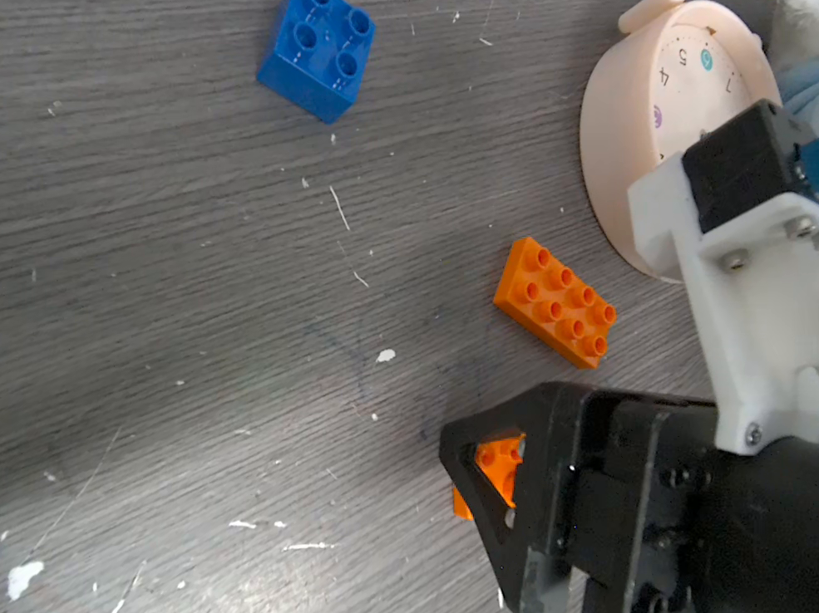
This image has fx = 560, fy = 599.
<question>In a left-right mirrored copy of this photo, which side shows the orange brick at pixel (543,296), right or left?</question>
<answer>left</answer>
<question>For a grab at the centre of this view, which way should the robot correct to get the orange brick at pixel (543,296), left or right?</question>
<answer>right</answer>
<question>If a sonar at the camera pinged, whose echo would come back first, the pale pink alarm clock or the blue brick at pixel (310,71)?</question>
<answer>the blue brick</answer>
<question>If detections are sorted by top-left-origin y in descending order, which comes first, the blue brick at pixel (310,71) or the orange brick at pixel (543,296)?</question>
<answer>the orange brick</answer>
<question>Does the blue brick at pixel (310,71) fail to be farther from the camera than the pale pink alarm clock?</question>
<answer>yes</answer>
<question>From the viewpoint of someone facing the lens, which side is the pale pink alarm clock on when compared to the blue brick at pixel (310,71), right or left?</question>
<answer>left</answer>
